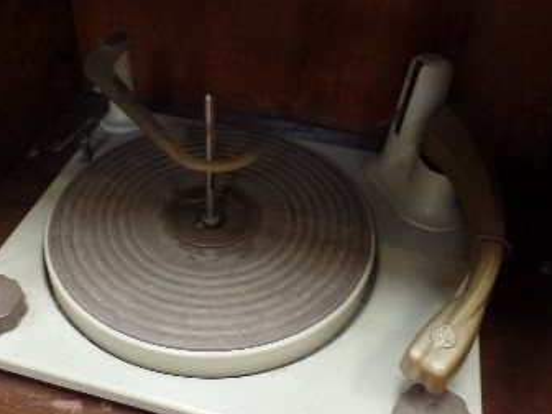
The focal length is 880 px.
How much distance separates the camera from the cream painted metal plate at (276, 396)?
0.538 metres.

